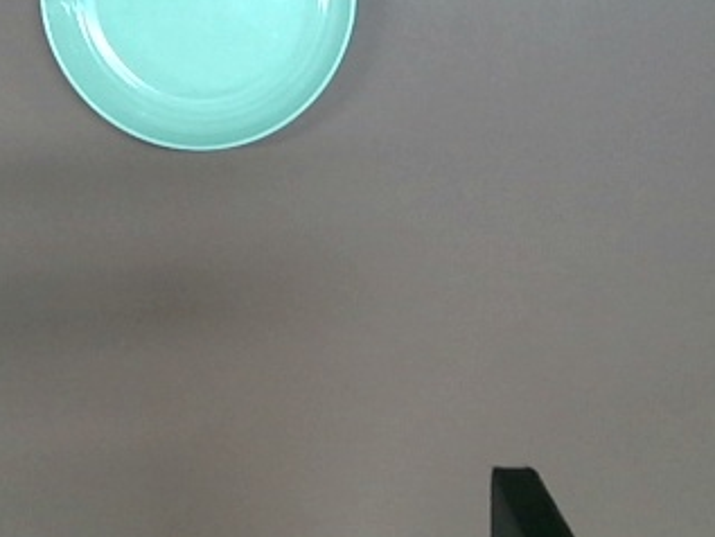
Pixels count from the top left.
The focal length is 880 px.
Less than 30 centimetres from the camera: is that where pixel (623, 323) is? No.
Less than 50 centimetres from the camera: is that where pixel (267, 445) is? No.
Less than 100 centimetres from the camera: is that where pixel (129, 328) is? Yes.
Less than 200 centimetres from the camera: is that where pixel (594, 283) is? Yes.
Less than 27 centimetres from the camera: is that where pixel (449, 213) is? No.
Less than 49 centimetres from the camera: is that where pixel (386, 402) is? No.
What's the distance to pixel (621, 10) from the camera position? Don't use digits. Fifty-seven centimetres.
